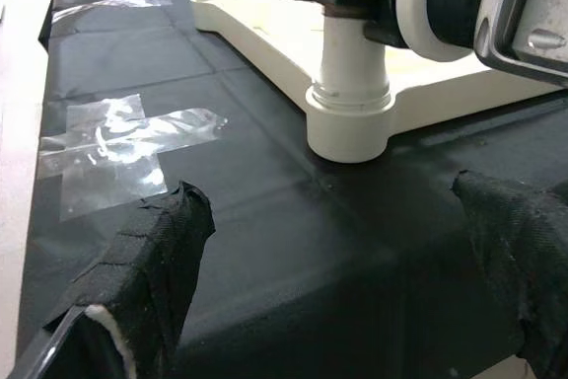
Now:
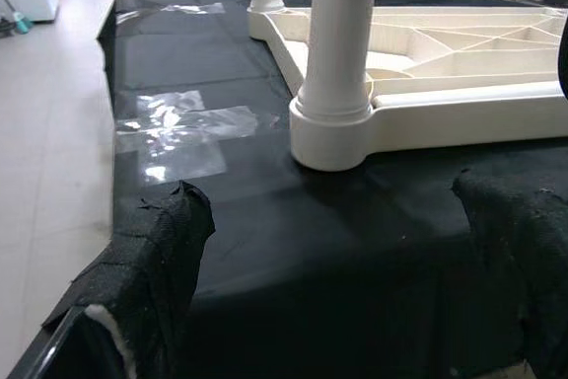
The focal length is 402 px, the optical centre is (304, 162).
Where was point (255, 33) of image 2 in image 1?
[203, 24]
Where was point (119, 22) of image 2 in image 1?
[55, 20]
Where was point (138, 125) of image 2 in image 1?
[66, 142]
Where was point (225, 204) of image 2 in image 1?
hidden
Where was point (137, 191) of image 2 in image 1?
[58, 228]
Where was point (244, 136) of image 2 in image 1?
[188, 146]
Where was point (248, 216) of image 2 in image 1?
hidden
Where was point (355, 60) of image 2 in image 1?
moved
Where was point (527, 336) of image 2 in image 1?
on the gripper
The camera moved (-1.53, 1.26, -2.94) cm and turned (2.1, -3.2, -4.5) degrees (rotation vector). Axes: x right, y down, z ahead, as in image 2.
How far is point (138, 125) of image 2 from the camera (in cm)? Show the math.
In image 1: (66, 142)
Lens distortion: small
Without the rotation = (66, 142) rotated by (-2.1, 3.2, 4.5) degrees = (97, 140)
Shift in x = 97 − 138 = -41 px
Pixels from centre = 97 − 304 = -207 px
Depth = (focal length × move right − pixels from centre × move ahead) / shift = (402 × (-1.53) − (-207) × (-2.94)) / (-41) = (-615.06 − 608.58) / (-41) = -1223.64 / (-41) = 29.8 cm
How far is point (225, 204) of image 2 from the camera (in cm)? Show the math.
In image 1: hidden, so can't triangulate
Depth ≈ 22.0 cm
